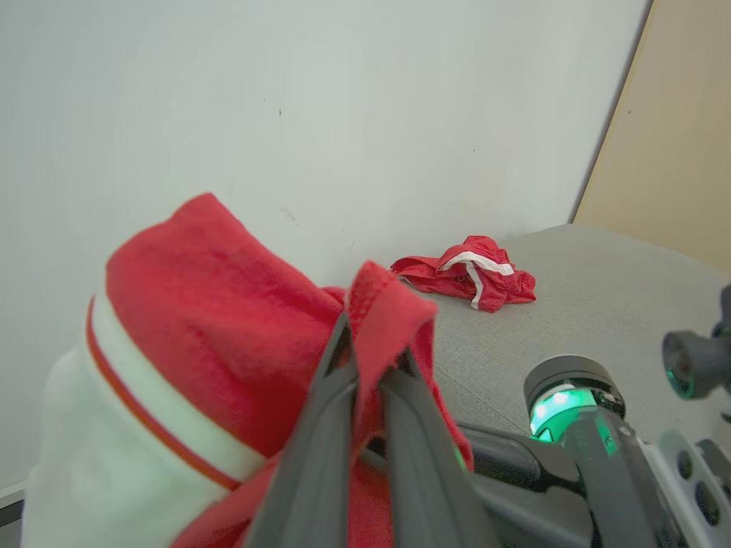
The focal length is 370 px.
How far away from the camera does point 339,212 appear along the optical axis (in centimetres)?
75.6

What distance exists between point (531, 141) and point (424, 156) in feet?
1.679

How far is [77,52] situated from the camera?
0.403 meters

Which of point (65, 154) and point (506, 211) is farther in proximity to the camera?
point (506, 211)

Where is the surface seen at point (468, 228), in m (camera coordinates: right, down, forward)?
(0.309, -0.135, 1.124)

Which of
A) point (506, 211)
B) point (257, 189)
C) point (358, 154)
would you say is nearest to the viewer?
point (257, 189)

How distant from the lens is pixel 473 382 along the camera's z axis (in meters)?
0.482

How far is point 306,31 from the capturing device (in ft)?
1.878

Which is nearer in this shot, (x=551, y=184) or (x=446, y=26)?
(x=446, y=26)

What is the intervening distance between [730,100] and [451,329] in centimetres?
137.2

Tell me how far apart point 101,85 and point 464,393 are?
1.902ft

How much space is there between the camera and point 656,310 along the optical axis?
25.18 inches

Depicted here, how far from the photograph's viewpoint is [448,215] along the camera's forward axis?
1.021 m

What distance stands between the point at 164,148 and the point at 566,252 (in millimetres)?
801

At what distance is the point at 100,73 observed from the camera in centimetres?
42.4

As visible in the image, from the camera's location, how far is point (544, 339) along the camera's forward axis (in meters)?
0.539

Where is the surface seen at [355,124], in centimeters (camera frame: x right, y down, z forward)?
(-1.7, -27.7, 70.0)

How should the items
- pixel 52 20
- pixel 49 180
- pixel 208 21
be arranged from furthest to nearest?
pixel 208 21, pixel 49 180, pixel 52 20

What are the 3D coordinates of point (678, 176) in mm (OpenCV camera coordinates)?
(1105, -343, 1308)

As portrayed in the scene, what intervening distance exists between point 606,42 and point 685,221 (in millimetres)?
687

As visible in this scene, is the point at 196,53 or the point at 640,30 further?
the point at 640,30

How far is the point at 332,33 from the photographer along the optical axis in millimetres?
602

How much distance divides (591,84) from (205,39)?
4.369 feet
